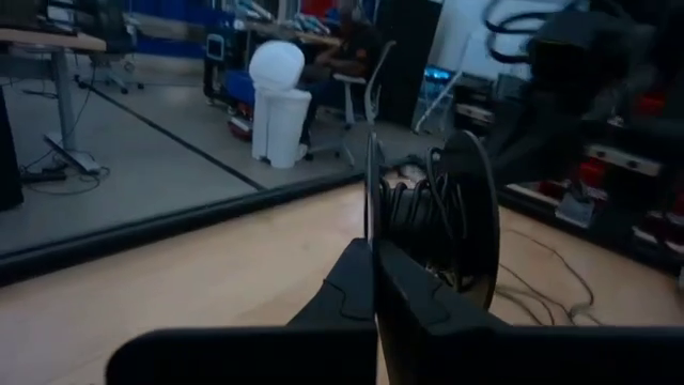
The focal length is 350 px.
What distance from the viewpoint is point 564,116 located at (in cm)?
27.1

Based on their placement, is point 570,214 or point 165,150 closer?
point 570,214

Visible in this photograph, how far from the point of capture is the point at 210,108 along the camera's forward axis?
396.0 centimetres

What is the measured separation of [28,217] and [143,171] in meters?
0.724

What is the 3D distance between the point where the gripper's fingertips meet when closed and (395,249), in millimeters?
15

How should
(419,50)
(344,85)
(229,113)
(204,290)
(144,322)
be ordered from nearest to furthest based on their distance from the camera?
(144,322) → (204,290) → (344,85) → (229,113) → (419,50)

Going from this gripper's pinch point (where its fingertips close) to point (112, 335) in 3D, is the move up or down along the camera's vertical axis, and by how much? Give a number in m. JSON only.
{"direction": "down", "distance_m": 0.076}

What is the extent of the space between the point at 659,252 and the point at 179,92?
4811mm

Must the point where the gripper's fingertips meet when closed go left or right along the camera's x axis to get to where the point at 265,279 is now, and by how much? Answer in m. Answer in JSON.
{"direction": "left", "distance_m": 0.082}

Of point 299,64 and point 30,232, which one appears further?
point 299,64

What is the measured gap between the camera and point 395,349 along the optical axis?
0.268 feet

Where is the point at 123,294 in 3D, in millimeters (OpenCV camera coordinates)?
(-171, 77, 266)

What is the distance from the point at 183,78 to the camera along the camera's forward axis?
5084mm

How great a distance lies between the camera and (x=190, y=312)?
263 millimetres

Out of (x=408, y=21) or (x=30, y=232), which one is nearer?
(x=30, y=232)

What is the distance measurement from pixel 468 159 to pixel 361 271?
0.252 ft

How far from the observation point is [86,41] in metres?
1.765

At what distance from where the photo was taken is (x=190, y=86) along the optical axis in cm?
476.7

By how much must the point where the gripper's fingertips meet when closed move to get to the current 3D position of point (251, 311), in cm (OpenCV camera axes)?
(-8.5, 7.5, 16.9)

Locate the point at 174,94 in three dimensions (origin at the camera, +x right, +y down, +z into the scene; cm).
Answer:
(-205.9, -122.4, 417.7)

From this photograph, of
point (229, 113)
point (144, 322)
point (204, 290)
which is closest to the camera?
point (144, 322)

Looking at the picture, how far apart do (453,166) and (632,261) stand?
0.553 metres

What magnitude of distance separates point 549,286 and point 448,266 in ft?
1.141

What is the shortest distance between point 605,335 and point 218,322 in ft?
0.884

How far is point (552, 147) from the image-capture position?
0.271 m

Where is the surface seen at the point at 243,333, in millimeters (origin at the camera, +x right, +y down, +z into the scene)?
(-10, 14, 35)

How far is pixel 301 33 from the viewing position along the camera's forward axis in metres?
3.303
